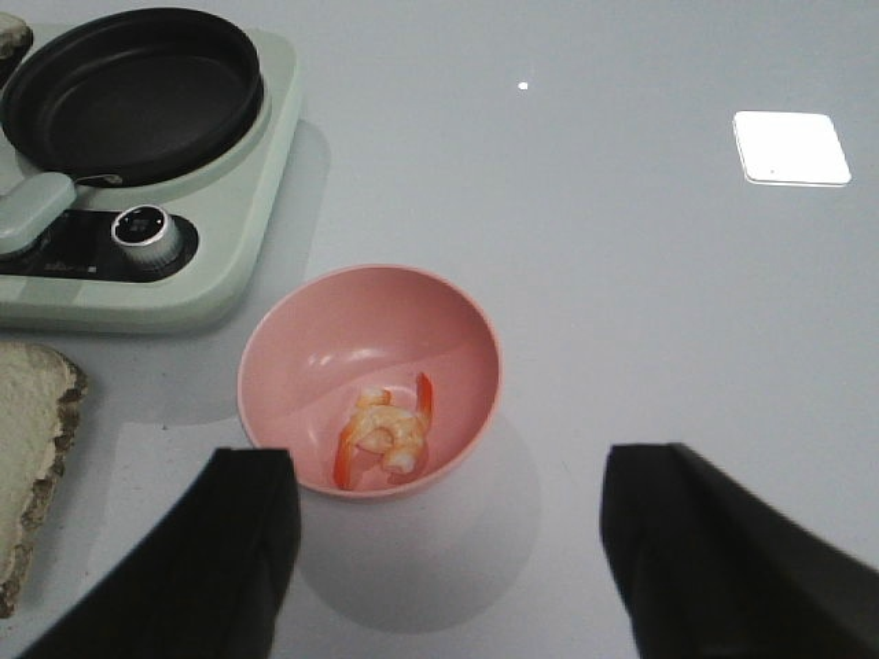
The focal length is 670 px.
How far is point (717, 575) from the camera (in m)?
0.082
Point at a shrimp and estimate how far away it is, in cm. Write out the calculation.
Position in the image: (382, 429)
Edge pixels: (339, 443), (431, 419)
Span in pixels = sqrt((431 - 339)**2 + (443 - 419)**2) = 95 px
Real span ~ 5.2 cm
Distance = focal length * real span / span in pixels = 670 * 5.2 / 95 = 36.7 cm
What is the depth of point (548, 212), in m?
0.481
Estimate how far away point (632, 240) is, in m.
0.464
